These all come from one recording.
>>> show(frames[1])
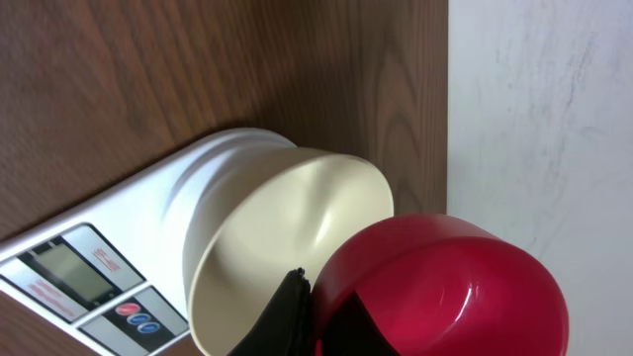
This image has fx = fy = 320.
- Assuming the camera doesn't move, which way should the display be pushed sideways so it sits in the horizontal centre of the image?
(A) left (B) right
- B
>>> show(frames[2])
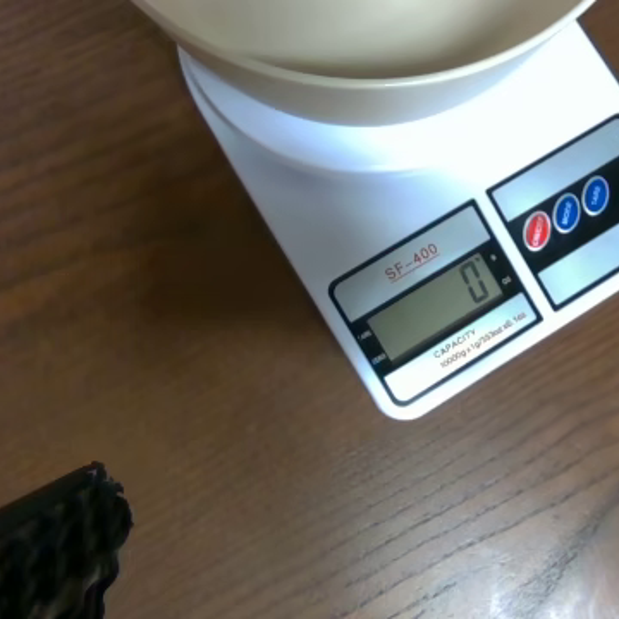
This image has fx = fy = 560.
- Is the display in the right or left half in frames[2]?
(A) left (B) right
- B
